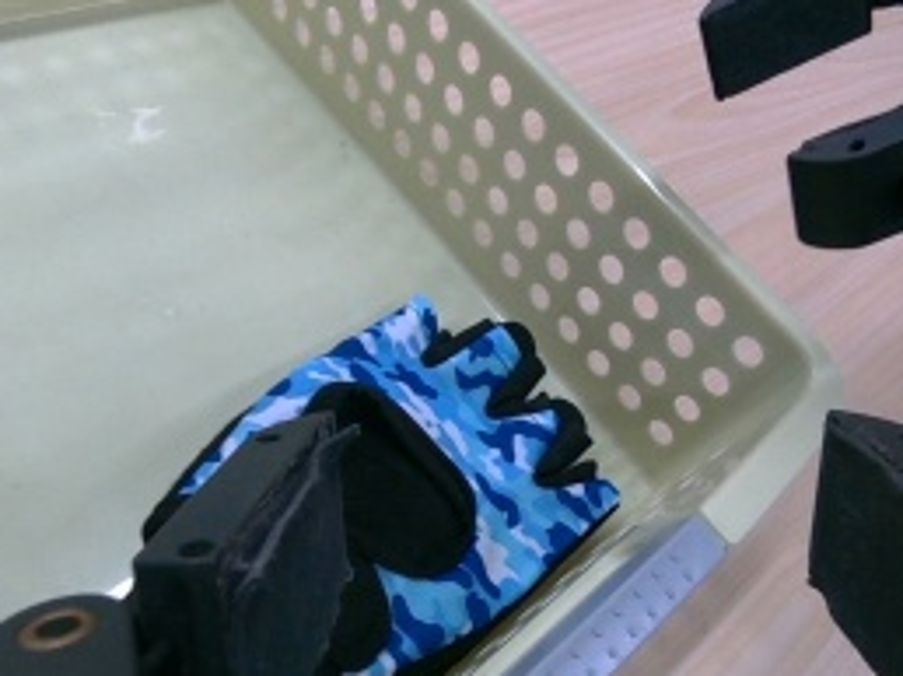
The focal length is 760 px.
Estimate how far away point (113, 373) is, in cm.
21.6
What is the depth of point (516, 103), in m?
0.22
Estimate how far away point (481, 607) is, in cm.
19.2
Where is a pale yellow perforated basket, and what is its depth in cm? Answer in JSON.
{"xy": [127, 183], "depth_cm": 24.8}
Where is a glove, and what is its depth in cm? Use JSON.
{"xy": [474, 495], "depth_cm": 20.8}
